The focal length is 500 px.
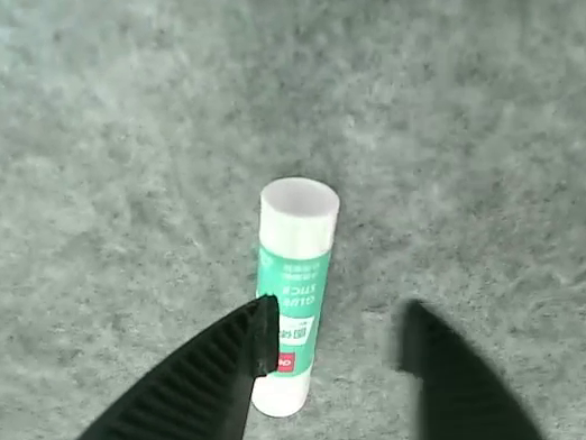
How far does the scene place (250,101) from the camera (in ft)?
0.412

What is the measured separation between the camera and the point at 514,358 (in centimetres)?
18.2

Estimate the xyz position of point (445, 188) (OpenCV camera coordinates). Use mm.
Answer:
(43, -9, 140)

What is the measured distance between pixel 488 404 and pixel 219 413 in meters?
0.049

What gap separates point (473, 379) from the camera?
0.097 metres

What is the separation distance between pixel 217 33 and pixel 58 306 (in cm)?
10.1

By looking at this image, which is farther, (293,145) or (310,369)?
(310,369)

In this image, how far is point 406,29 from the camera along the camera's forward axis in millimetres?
116

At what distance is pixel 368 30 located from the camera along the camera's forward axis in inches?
4.58

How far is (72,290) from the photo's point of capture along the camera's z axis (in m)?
0.159

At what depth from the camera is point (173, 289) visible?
0.525ft

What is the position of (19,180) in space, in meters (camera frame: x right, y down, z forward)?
(-0.071, -0.010, 0.137)

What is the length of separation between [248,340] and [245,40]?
0.223ft

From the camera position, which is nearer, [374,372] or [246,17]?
[246,17]

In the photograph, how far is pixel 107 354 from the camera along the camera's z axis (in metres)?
0.176

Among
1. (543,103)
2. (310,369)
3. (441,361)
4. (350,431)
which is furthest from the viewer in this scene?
(350,431)

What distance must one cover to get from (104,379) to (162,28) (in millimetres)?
126

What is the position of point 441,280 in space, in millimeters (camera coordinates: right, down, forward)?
(48, 19, 160)

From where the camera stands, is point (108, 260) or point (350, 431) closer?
point (108, 260)

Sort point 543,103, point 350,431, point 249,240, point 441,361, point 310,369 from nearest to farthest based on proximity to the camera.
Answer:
point 441,361
point 543,103
point 249,240
point 310,369
point 350,431

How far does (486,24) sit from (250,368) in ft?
0.312

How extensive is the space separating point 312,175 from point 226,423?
0.069 m

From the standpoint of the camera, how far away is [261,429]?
0.669 ft
